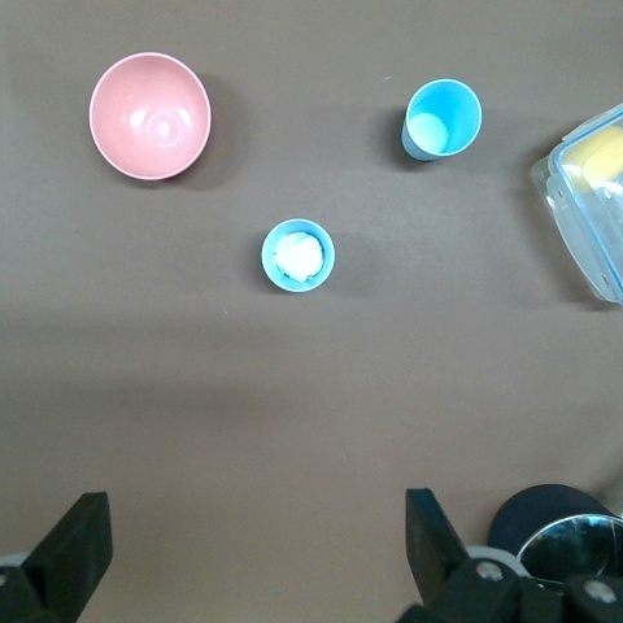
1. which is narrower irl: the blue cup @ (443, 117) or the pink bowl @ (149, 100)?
The blue cup
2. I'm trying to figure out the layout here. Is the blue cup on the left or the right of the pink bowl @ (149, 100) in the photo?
Right
